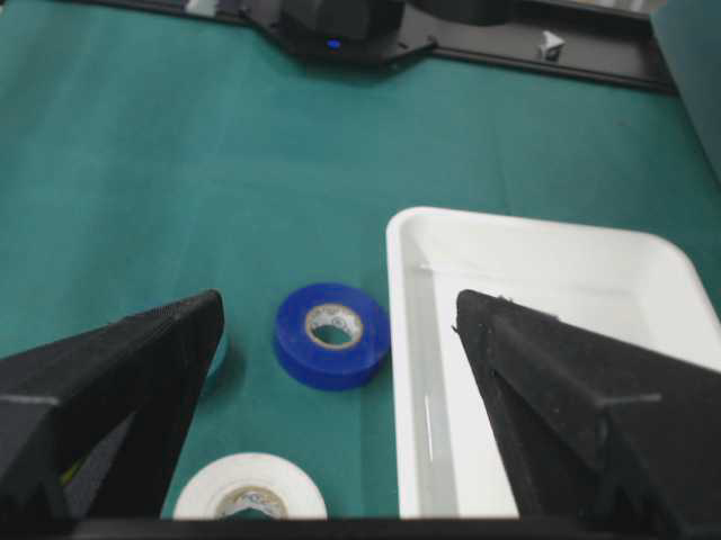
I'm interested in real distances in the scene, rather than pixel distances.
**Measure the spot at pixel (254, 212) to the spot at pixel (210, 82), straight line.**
About 17.0 centimeters

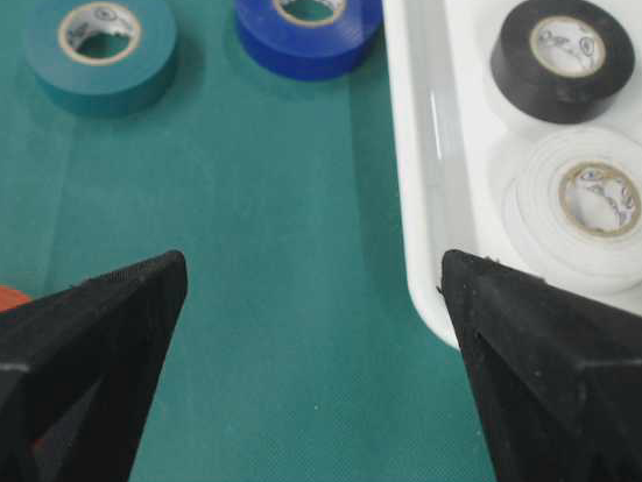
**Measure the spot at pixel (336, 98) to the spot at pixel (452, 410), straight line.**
About 15.7 centimeters

